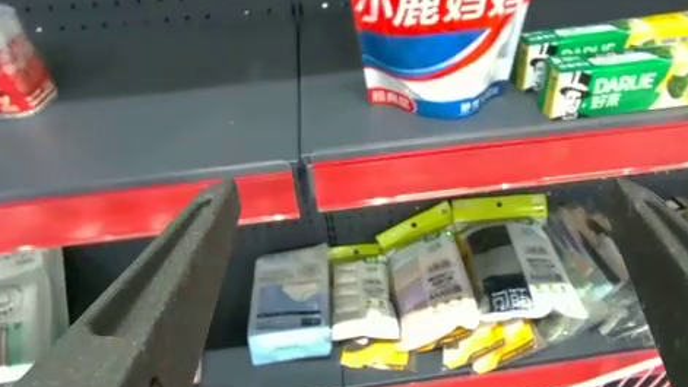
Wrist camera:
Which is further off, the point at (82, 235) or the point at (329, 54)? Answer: The point at (329, 54).
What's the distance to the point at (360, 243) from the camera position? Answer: 34.0 in.
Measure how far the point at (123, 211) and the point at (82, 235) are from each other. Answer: 1.6 in.
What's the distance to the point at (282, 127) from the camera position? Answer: 17.4 in.
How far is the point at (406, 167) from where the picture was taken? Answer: 15.5 in.
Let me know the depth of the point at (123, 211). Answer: 15.9 in.
